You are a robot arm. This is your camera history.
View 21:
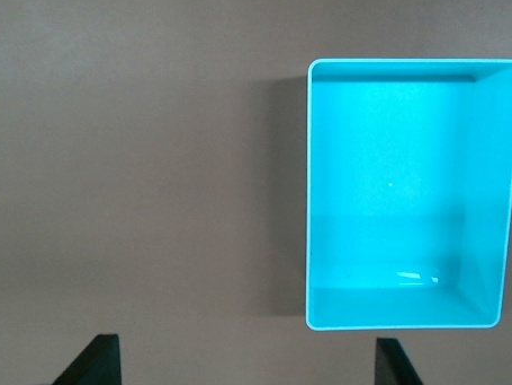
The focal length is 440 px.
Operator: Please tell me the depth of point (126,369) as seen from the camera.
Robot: 65.5 centimeters
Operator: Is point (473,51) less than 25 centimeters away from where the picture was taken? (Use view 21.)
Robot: no
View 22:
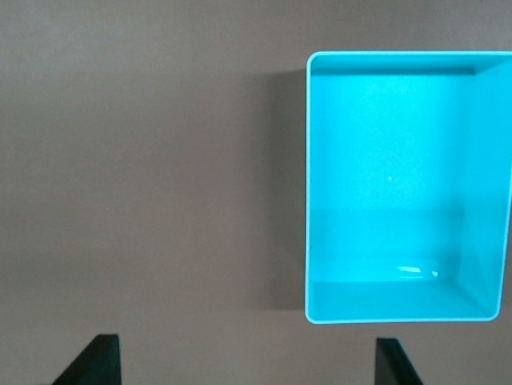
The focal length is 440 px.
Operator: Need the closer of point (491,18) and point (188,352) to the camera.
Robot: point (491,18)
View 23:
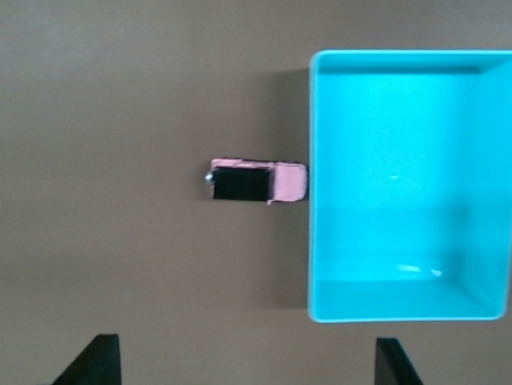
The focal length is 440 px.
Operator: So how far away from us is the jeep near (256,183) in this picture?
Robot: 57.0 centimeters
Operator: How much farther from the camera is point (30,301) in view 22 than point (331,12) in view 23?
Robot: 9.8 centimeters
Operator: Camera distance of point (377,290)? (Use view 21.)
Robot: 61.2 centimeters
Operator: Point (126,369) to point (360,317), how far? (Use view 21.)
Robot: 35.5 centimeters
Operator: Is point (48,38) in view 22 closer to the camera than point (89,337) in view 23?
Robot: yes
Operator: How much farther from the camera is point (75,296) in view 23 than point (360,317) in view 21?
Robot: 8.9 centimeters
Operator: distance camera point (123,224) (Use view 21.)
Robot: 61.2 centimeters
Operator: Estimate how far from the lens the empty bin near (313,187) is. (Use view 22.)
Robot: 59.2 centimeters
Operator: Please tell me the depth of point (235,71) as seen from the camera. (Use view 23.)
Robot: 56.5 centimeters
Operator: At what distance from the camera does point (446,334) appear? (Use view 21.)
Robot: 62.5 centimeters
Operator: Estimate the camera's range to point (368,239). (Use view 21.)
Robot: 60.5 centimeters
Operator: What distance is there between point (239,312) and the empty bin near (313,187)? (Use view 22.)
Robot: 21.1 centimeters
